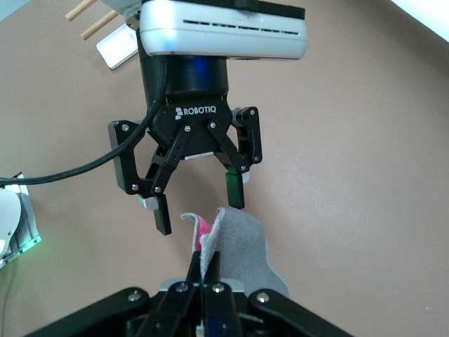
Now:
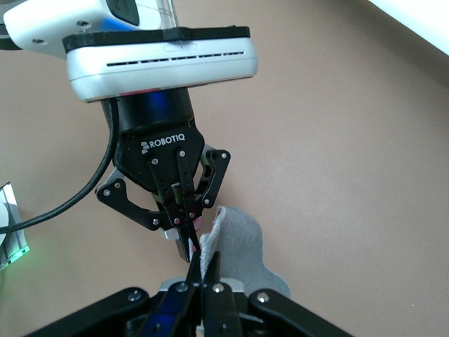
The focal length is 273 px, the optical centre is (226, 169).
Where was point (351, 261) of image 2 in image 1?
[365, 262]
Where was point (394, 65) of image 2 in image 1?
[414, 66]
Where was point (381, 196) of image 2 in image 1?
[397, 198]
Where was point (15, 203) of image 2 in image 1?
[27, 193]
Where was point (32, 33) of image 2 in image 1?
moved
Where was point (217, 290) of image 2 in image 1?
on the gripper
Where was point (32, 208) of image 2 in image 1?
[44, 199]
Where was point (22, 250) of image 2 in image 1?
[34, 240]
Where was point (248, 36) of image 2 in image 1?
moved
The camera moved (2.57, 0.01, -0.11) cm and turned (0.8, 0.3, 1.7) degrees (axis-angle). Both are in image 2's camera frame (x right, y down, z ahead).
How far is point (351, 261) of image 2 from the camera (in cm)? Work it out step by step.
In image 1: (365, 262)
Lens distortion: small
With the camera's turn undone = (365, 262) rotated by (-0.8, -0.3, -1.7) degrees = (367, 262)
Shift in x = 367 − 351 = 16 px
Pixels from centre = 367 − 226 = 141 px
Depth = (focal length × move right − pixels from centre × move ahead) / shift = (273 × 2.57 − 141 × (-0.11)) / 16 = (701.61 − (-15.51)) / 16 = 717.12 / 16 = 44.8 cm
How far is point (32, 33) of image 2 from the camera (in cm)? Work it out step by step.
In image 1: it moved, so can't triangulate
Depth ≈ 16.7 cm
